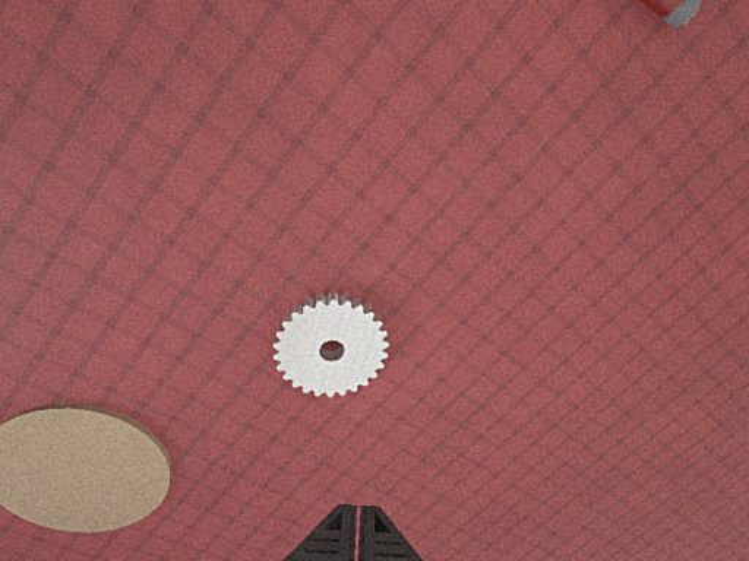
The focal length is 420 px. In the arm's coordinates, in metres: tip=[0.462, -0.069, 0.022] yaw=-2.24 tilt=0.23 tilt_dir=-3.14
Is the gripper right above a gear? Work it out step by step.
Gear: at (329, 325)
Where the gripper would land: (338, 339)
Error right in the image ≈ -0.005 m
Error up in the image ≈ 0.015 m
Image right, in the arm's axes = (cos(yaw), sin(yaw)) = (cos(-2.24), sin(-2.24)) = (-0.620, -0.784)
Image up, in the arm's axes = (-sin(yaw), cos(yaw)) = (0.784, -0.620)
Move = error right × image right + error up × image up = -0.005 × (-0.620, -0.784) + 0.015 × (0.784, -0.620) = (0.015, -0.005) m
Goal = tip + move = (0.462, -0.069) + (0.015, -0.005) = (0.477, -0.074) m
Length of the move = √(0.015² + (-0.005)²) = 0.016 m
Lined up (within 0.02 m)? 0.016 < 0.02, so yes
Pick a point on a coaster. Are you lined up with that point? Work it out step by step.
Coaster: at (81, 468)
Where the gripper would land: (338, 339)
Error right in the image ≈ -0.136 m
Error up in the image ≈ -0.073 m
Image right, in the arm's axes = (cos(yaw), sin(yaw)) = (cos(-2.24), sin(-2.24)) = (-0.620, -0.784)
Image up, in the arm's axes = (-sin(yaw), cos(yaw)) = (0.784, -0.620)
Move = error right × image right + error up × image up = -0.136 × (-0.620, -0.784) + (-0.073) × (0.784, -0.620) = (0.027, 0.152) m
Goal = tip + move = (0.462, -0.069) + (0.027, 0.152) = (0.489, 0.083) m
Length of the move = √(0.027² + 0.152²) = 0.154 m
Lined up (within 0.02 m)? 0.154 ≥ 0.02, so no
